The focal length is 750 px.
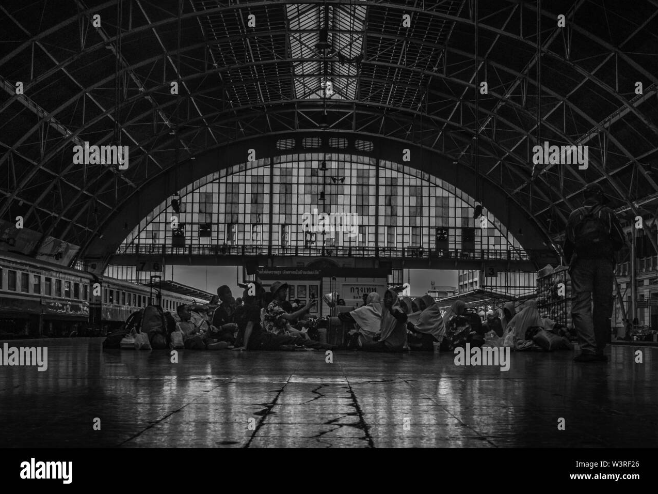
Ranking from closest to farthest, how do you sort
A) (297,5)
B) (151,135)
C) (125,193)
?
(297,5), (151,135), (125,193)

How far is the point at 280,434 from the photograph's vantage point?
320cm

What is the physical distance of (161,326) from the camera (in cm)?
1513

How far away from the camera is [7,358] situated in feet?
34.9

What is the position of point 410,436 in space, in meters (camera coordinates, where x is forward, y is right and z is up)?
(3.17, 0.34, -0.81)

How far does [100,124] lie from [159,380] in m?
36.6

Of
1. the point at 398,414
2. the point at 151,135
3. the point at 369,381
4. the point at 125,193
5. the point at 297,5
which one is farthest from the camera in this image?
the point at 125,193

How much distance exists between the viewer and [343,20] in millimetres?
37749

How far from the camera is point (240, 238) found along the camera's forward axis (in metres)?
54.5

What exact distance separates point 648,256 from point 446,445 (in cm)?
4111

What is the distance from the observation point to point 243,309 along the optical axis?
1597 cm

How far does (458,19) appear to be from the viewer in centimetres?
2815

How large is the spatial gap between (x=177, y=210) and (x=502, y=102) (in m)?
18.5

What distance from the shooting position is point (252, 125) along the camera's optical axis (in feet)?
170

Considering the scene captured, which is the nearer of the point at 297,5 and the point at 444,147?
the point at 297,5

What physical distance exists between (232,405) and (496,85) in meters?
36.4

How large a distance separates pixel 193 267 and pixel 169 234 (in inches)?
144

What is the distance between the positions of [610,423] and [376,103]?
40.5 metres

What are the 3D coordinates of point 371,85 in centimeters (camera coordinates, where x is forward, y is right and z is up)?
(4497, 258, 970)

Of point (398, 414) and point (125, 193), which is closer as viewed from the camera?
point (398, 414)

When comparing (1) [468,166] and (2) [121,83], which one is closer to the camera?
(2) [121,83]

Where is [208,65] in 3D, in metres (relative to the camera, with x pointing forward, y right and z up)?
(38.26, -6.15, 9.26)

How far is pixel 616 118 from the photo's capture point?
3408 centimetres
